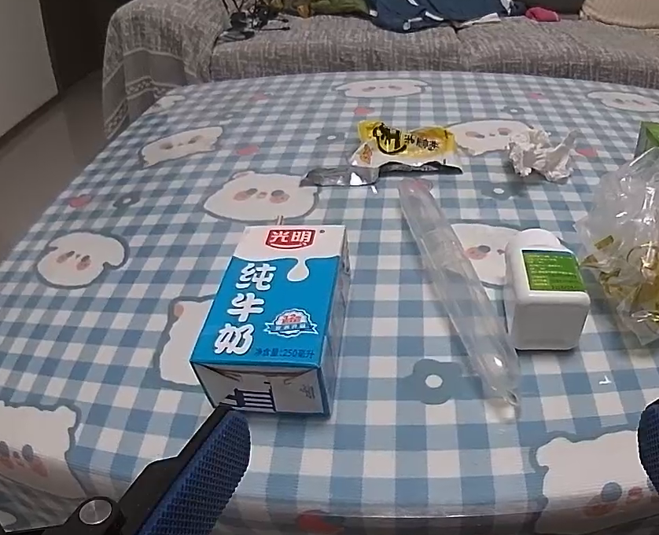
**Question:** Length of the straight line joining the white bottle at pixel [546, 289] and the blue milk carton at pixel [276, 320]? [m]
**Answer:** 0.136 m.

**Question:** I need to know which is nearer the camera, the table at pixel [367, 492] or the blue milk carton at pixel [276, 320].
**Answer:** The table.

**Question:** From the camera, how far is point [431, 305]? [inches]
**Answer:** 11.4 in.

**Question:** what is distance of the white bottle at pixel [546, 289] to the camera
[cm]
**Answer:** 22.7 cm.

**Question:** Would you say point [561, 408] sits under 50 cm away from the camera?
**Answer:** Yes.

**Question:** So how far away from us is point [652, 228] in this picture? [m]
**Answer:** 0.234 m.

